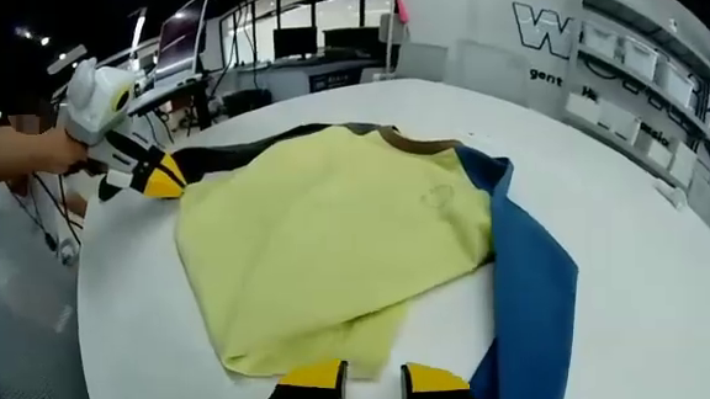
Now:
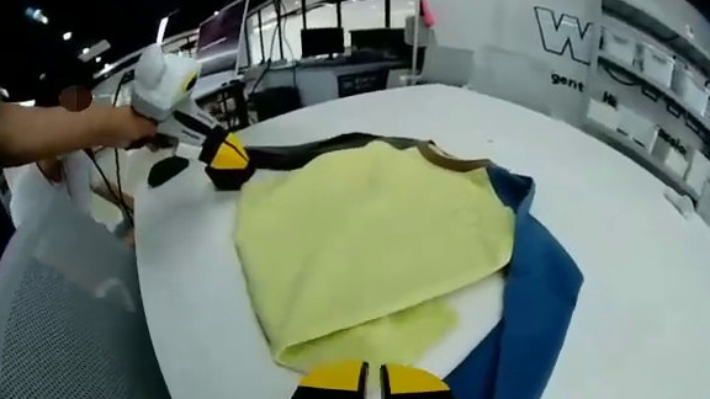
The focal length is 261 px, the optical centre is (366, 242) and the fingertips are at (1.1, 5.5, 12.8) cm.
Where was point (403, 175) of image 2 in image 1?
[362, 161]
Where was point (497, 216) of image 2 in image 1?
[470, 201]
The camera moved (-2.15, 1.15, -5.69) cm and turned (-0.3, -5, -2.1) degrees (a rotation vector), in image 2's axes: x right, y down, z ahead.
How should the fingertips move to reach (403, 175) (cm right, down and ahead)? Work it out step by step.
Match in image 1: (362, 161)
Lens distortion: too large to triangulate
Estimated depth ≈ 32.3 cm
Right of the camera ≈ 4.8 cm
Down from the camera ≈ -8.6 cm
Offset = (right, down, depth) − fingertips = (4.8, -8.6, 32.3) − (1.1, 5.5, 12.8) = (3.7, -14.1, 19.5) cm
Would closing now pinch that exact spot? no
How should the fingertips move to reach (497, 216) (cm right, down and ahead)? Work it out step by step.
Match in image 1: (470, 201)
Lens distortion: too large to triangulate
Estimated depth ≈ 25.4 cm
Right of the camera ≈ 14.0 cm
Down from the camera ≈ -2.9 cm
Offset = (right, down, depth) − fingertips = (14.0, -2.9, 25.4) − (1.1, 5.5, 12.8) = (12.9, -8.4, 12.6) cm
Would closing now pinch that exact spot? no
